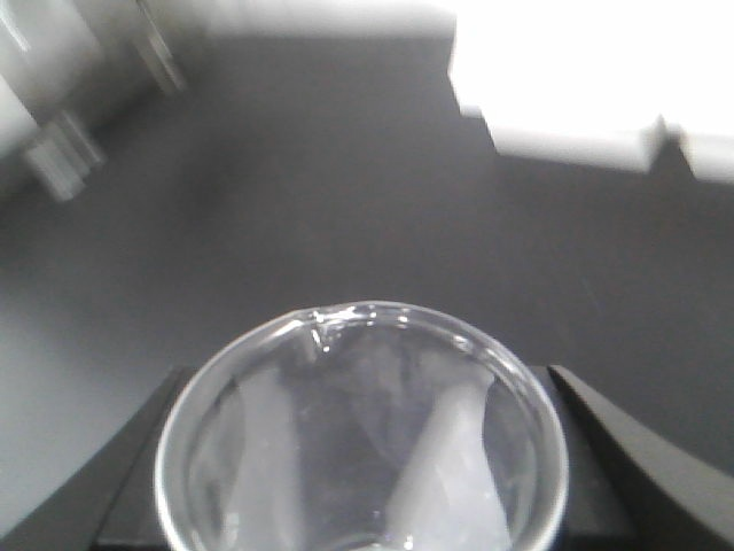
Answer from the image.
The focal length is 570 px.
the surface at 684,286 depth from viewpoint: 36 centimeters
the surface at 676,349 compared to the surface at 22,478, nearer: the surface at 676,349
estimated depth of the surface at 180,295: 49 centimeters
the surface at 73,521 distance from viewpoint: 7 centimeters
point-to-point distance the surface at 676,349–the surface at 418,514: 28 centimeters
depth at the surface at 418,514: 11 centimeters
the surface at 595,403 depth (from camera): 10 centimeters
